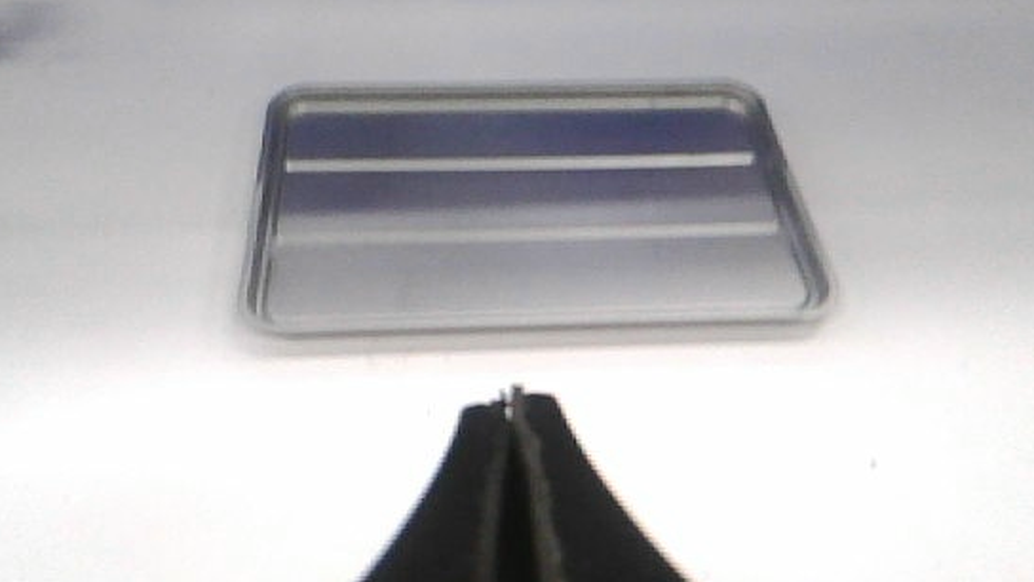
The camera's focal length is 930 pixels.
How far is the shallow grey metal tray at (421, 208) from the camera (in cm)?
40.1
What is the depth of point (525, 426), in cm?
10.3
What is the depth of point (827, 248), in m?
0.40
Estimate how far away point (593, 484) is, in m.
0.09
